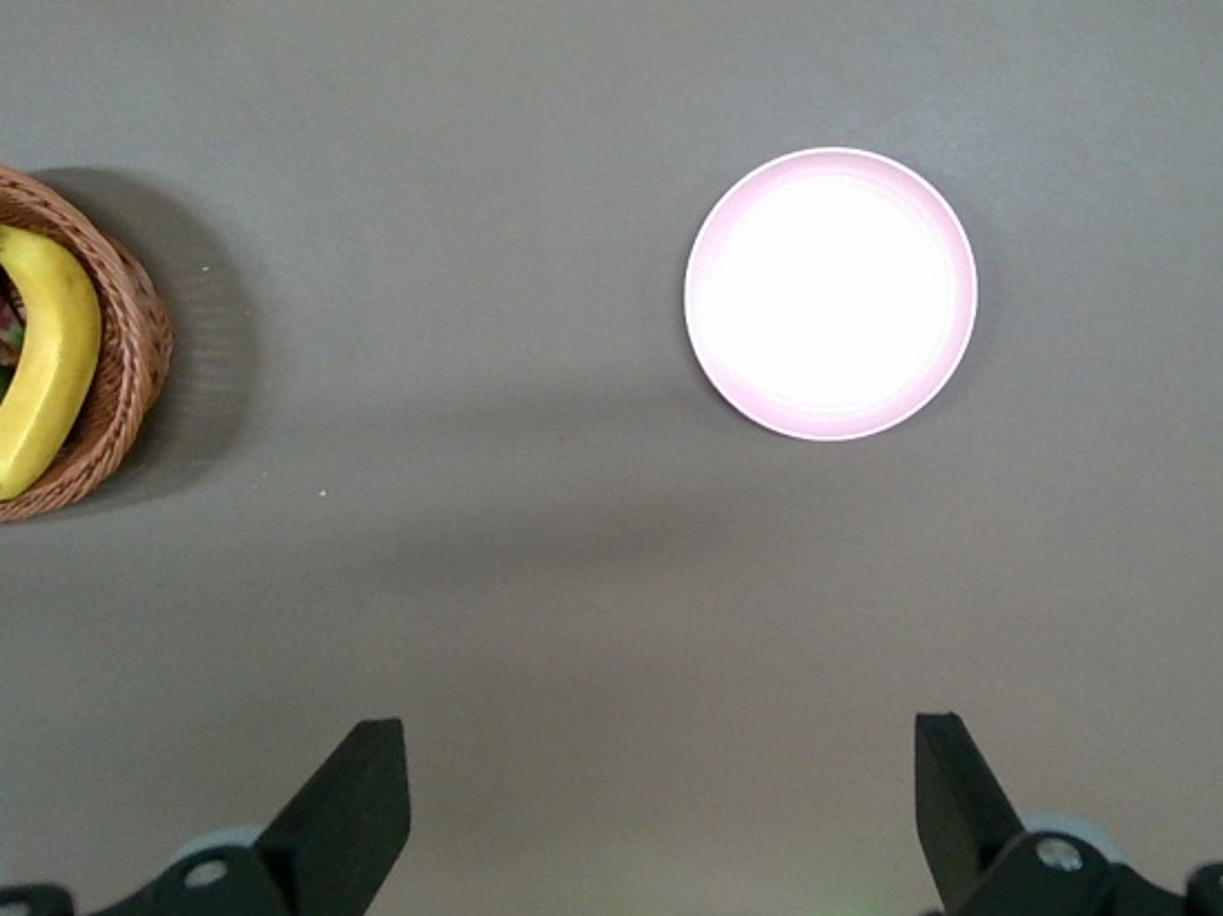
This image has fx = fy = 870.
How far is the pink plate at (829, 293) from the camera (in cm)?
58.4
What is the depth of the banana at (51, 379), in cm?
60.3
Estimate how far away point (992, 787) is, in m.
0.121
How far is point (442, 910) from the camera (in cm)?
70.6
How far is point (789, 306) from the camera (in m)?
0.595
